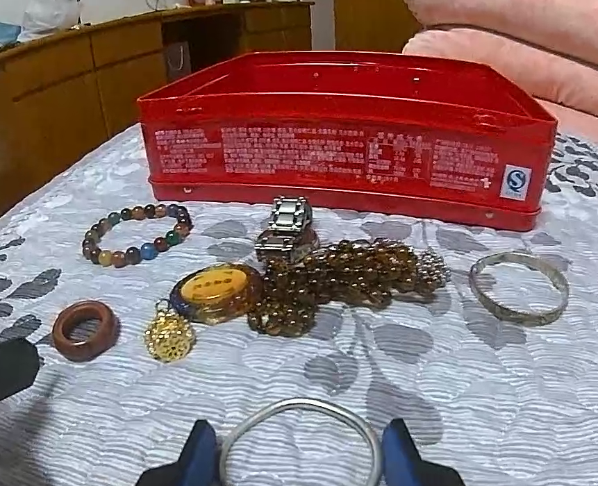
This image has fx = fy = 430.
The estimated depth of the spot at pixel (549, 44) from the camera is 77.1 cm.
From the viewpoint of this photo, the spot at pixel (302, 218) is 20.9 cm away.
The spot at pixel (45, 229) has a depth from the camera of 25.1 cm.
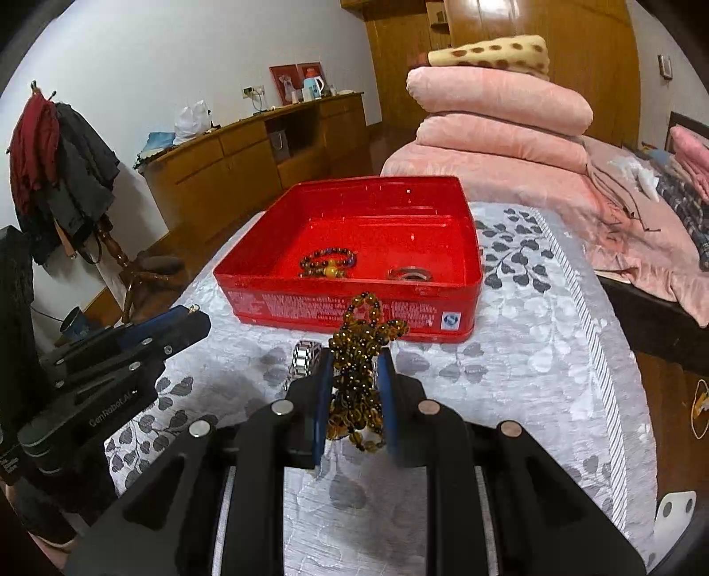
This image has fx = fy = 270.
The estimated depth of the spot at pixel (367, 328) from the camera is 12.9 cm.
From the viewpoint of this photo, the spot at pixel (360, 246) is 35.9 cm away.
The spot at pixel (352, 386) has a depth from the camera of 12.0 cm.
